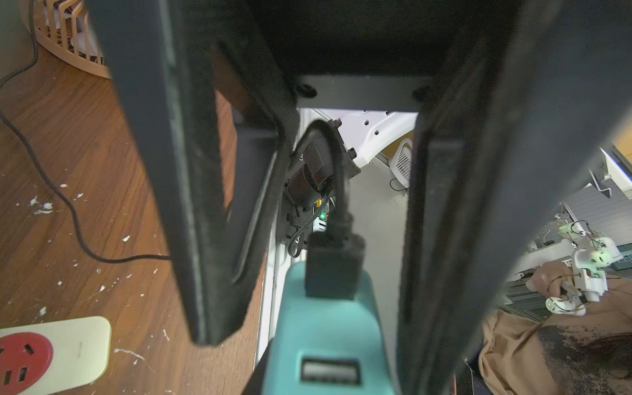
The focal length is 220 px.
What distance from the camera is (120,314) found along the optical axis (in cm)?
22.1

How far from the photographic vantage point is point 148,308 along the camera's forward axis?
23.7 cm

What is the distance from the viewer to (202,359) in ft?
0.80

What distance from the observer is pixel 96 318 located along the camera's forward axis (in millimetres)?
207

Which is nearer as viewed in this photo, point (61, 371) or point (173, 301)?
point (61, 371)

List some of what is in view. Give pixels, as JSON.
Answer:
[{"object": "teal adapter", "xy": [328, 328]}]

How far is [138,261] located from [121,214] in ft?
0.18

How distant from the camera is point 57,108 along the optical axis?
0.845ft

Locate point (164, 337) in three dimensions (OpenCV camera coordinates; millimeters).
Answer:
(-160, 122, 234)

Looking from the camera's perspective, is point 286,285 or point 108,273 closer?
point 286,285

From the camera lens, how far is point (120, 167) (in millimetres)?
273

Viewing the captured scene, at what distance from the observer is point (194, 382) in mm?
230

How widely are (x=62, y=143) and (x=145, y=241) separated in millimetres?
133

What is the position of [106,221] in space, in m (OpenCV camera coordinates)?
(-0.230, 0.008, 0.243)

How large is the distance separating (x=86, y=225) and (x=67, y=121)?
125mm

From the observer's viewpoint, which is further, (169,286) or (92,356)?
(169,286)

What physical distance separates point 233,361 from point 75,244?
26.6 cm

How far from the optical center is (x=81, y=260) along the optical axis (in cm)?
22.5
